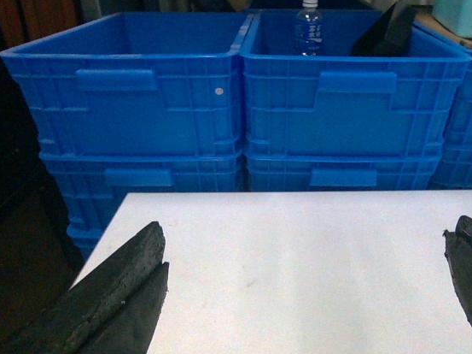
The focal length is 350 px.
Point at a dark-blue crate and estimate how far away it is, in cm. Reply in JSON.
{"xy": [133, 84], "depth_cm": 44.4}
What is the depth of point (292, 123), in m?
0.50
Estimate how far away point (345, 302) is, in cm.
36.8
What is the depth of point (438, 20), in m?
0.69
